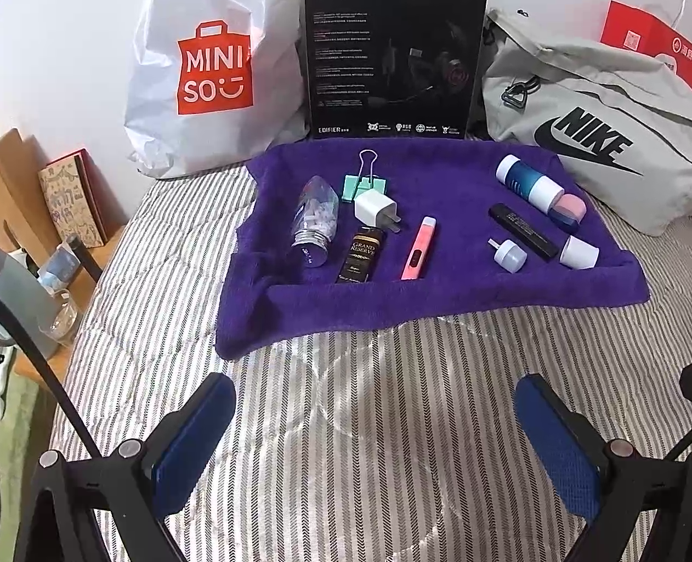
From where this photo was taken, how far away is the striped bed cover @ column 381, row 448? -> I'd estimate 19.3 centimetres.
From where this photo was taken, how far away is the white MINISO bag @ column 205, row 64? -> I'd estimate 27.3 centimetres.
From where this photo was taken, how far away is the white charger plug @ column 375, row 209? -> I'd estimate 28.5 centimetres.
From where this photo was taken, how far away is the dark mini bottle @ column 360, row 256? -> I'd estimate 27.3 centimetres.
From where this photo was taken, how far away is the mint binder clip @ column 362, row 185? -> I'd estimate 32.5 centimetres.
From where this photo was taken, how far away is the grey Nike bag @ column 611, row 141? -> I'd estimate 27.2 centimetres.
